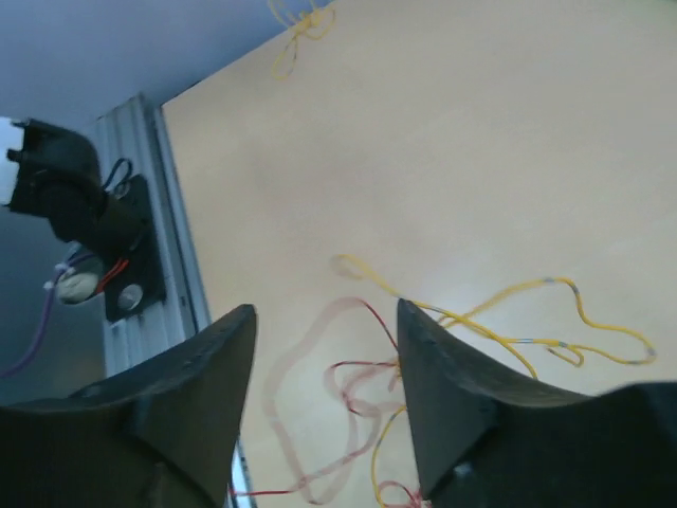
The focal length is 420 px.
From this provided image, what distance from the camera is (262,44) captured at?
1.998 feet

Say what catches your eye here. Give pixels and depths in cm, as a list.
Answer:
- table [476, 138]: 39.8 cm

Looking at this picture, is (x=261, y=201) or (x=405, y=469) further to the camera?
(x=261, y=201)

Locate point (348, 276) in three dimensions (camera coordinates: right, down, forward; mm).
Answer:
(7, 18, 372)

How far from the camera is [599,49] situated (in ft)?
1.309

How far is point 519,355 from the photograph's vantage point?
0.295m

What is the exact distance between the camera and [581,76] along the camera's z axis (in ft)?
1.282

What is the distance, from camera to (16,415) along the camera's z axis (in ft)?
0.140

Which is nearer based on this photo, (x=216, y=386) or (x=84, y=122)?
(x=216, y=386)

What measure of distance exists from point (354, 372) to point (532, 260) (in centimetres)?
16.4

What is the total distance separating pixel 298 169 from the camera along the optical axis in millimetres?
457

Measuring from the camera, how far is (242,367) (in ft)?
0.418

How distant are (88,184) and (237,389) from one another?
1.137 ft

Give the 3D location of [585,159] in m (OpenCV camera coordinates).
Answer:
(0.207, -0.082, 0.350)

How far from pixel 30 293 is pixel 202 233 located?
0.257 metres

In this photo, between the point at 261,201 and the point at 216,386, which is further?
the point at 261,201

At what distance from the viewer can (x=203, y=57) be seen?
641 millimetres

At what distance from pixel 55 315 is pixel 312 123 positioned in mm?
378
